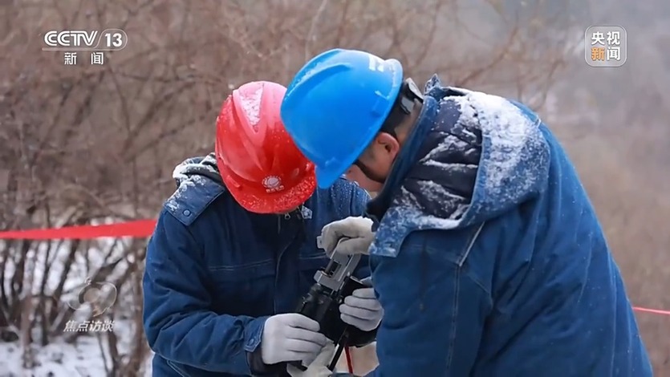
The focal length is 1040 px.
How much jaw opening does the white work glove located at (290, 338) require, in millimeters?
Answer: 104 millimeters
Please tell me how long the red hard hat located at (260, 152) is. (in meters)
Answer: 0.297 meters
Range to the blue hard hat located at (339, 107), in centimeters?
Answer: 198.1 centimeters
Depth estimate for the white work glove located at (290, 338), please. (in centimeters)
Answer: 227.4 centimeters
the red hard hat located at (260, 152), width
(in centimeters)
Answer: 17.7 centimeters
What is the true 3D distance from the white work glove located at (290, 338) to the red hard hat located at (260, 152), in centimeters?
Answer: 41.6 centimeters
